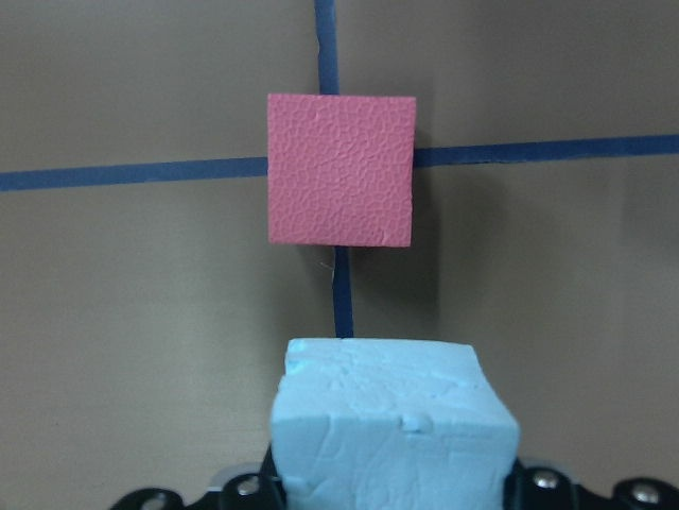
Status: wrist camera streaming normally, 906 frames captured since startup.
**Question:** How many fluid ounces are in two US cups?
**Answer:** 16 US fluid ounces

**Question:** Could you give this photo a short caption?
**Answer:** Two foam blocks and crossing blue lines

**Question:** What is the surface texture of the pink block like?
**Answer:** It has a bumpy, pebbled texture, a bit like leather.

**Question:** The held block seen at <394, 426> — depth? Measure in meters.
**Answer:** I'd estimate 0.119 metres.

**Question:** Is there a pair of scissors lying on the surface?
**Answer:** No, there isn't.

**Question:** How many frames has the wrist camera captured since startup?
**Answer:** 906 frames

